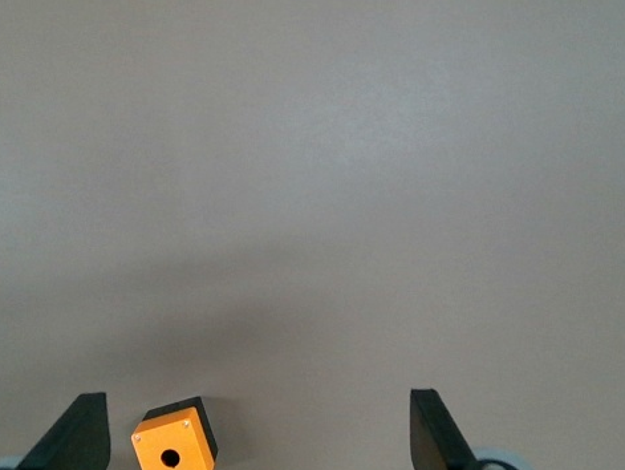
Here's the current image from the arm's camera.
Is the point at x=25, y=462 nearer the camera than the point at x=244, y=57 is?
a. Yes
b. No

a

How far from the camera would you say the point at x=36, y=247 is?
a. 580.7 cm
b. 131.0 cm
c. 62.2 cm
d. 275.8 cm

c

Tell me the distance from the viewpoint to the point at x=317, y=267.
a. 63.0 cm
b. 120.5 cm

a

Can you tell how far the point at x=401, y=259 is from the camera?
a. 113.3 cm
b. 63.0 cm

b

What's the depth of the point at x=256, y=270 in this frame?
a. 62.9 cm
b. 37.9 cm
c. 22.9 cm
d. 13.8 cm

a

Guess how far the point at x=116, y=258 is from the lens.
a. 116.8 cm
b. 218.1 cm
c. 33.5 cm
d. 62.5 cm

d

